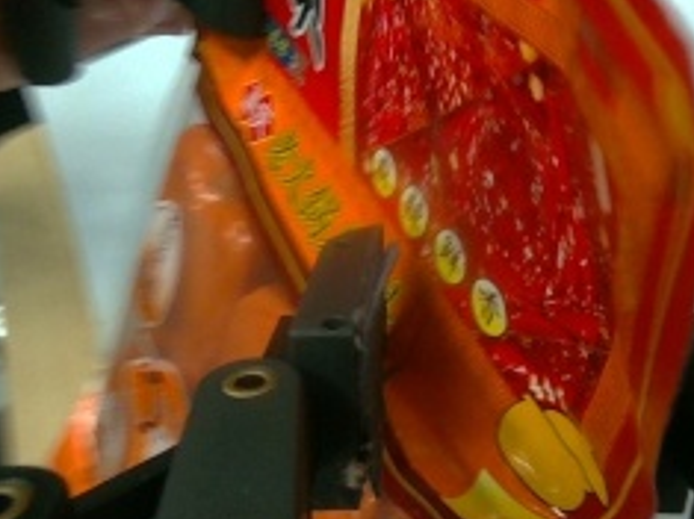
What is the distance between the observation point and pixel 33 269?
399mm

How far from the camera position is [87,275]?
355mm

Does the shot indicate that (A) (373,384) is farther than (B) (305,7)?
No

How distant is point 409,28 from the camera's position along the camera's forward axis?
11.0cm

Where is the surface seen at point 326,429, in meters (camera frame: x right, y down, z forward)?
(-0.002, 0.021, 0.081)

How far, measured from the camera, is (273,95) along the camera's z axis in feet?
0.50

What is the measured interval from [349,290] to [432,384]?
0.133 ft

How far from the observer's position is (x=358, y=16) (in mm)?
122

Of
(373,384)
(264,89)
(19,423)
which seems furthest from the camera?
(19,423)

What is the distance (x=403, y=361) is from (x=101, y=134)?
388mm

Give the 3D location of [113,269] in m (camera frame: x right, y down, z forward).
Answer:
(-0.121, 0.005, 0.350)

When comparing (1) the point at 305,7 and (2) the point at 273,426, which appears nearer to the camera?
(2) the point at 273,426

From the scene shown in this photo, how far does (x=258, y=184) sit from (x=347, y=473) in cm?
8.7

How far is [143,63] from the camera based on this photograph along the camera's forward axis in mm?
509

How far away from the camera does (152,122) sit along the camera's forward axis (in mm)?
446

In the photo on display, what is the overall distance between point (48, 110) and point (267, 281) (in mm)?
418

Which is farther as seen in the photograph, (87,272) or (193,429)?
(87,272)

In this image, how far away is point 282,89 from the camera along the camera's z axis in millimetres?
151

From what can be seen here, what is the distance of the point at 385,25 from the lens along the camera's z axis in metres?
0.12

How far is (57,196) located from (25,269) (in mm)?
63

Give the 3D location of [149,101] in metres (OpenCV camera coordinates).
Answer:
(-0.138, -0.112, 0.467)

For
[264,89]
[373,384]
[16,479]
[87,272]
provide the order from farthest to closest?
[87,272]
[264,89]
[373,384]
[16,479]

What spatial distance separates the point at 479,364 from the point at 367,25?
0.07m
